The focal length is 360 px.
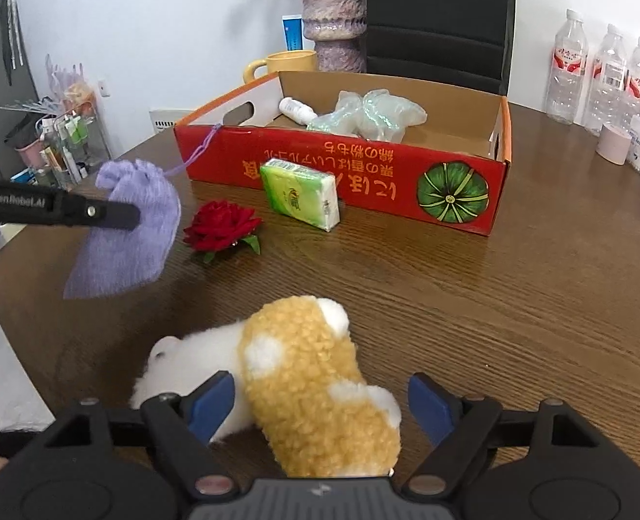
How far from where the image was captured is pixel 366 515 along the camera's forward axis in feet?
0.15

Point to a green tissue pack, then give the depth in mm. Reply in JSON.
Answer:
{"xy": [300, 191], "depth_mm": 286}

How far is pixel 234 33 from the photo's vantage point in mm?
861

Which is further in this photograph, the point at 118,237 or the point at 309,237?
the point at 309,237

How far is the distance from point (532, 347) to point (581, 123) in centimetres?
58.5

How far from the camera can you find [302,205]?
29.7 cm

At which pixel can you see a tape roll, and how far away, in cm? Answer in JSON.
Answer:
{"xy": [611, 143], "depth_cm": 40.4}

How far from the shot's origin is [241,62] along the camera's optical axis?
0.92m

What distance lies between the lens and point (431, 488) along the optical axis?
52 mm

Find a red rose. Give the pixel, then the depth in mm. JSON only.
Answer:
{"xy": [220, 231], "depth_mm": 280}

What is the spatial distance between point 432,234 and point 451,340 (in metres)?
0.11

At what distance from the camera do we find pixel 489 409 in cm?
8.1

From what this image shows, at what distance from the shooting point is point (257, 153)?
330 mm

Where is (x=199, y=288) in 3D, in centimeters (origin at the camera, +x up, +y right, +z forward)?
(-2.1, -9.2, 26.8)

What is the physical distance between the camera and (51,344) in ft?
0.77

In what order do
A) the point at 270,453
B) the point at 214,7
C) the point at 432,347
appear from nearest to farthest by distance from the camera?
the point at 270,453, the point at 432,347, the point at 214,7

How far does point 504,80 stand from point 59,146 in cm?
188.9

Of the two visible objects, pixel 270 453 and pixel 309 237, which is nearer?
pixel 270 453

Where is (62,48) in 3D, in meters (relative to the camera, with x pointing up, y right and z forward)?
(1.186, -1.371, 1.329)

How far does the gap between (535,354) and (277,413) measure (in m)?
0.18
